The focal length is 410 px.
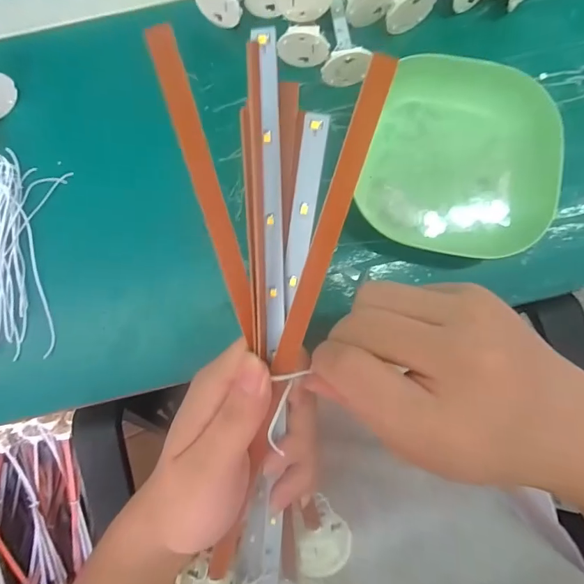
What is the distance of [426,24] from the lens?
327 millimetres

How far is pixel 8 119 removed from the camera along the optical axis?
292 millimetres

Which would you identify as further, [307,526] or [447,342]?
[307,526]

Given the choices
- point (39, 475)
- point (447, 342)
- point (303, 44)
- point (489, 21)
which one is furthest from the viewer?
point (39, 475)

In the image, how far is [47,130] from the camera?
30.1 cm

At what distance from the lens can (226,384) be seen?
19.7 centimetres

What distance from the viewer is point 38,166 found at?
0.976 ft

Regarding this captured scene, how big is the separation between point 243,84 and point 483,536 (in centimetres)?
35.5

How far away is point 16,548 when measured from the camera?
928 mm

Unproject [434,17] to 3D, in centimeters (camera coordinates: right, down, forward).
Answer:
(11.6, -22.8, 32.7)

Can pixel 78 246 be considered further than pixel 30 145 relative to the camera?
Yes

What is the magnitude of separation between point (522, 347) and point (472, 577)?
155mm

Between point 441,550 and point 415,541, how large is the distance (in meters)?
0.02

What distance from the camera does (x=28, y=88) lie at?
0.955ft

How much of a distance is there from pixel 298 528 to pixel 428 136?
28.4 cm

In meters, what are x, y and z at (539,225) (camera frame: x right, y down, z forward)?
(0.167, -0.048, 0.295)

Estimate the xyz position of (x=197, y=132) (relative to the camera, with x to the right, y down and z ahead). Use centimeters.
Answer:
(-3.8, -6.3, 15.2)

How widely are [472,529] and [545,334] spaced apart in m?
0.28

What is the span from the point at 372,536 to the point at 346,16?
14.95 inches

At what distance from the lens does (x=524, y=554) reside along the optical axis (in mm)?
263

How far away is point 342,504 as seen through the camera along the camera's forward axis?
0.34 metres

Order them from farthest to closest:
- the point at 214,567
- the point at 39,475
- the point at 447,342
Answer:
the point at 39,475
the point at 214,567
the point at 447,342

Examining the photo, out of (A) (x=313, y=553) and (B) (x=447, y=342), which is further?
(A) (x=313, y=553)
